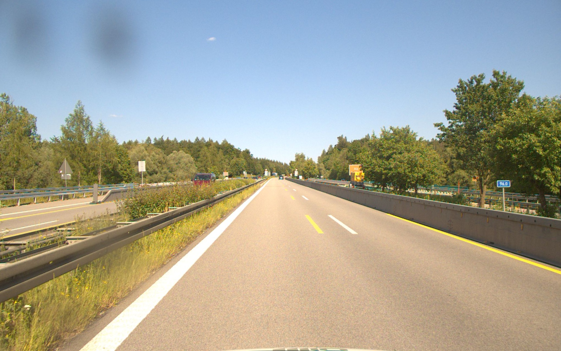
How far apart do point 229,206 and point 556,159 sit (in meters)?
13.7

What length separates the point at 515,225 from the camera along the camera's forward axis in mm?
9811

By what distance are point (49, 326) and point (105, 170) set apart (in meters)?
62.0

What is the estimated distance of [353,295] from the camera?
6.11m

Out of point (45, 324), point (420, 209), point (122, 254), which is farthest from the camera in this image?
point (420, 209)

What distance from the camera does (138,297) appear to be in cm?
595

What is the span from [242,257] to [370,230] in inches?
221

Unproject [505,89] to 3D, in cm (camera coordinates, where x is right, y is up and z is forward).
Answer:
(1272, 460, 2726)

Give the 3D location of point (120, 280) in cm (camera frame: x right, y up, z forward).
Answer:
(-209, -130, 598)

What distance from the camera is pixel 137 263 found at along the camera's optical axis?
6.95 m

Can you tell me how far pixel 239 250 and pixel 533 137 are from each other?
47.8 feet

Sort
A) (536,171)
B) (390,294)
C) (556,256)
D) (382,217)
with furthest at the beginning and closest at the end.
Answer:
1. (536,171)
2. (382,217)
3. (556,256)
4. (390,294)

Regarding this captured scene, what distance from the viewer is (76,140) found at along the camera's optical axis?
187 feet

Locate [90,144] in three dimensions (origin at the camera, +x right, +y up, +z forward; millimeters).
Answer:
(-23937, 3272, 58129)

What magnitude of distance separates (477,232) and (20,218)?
60.7ft

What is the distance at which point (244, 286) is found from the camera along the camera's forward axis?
6534 millimetres

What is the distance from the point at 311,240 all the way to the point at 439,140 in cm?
2197

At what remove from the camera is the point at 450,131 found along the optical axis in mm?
28952

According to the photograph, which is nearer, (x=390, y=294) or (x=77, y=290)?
(x=77, y=290)

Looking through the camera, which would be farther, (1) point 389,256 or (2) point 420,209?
(2) point 420,209

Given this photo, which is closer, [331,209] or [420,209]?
[420,209]

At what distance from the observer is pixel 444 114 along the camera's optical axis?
29187 mm

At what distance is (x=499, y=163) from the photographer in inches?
899
